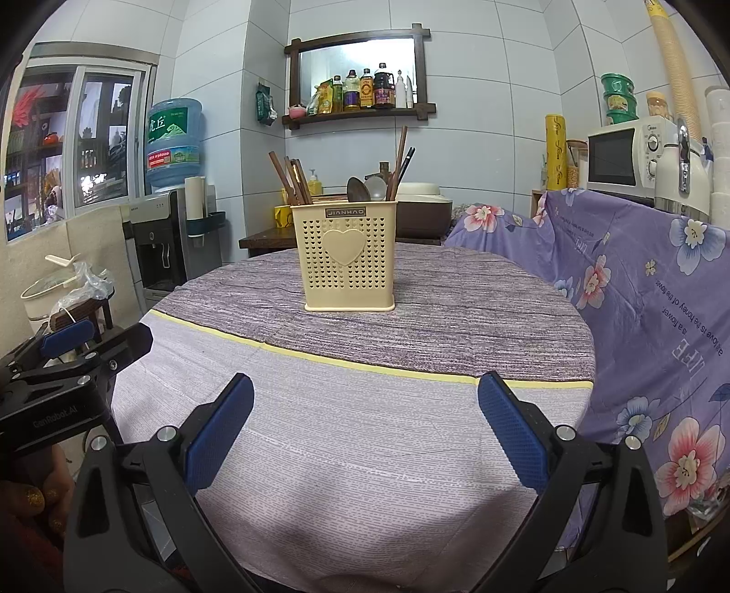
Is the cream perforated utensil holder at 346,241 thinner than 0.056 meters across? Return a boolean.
False
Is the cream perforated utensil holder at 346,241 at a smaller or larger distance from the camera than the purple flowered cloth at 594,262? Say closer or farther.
closer
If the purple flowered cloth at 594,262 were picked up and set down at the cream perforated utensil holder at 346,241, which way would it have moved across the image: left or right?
left
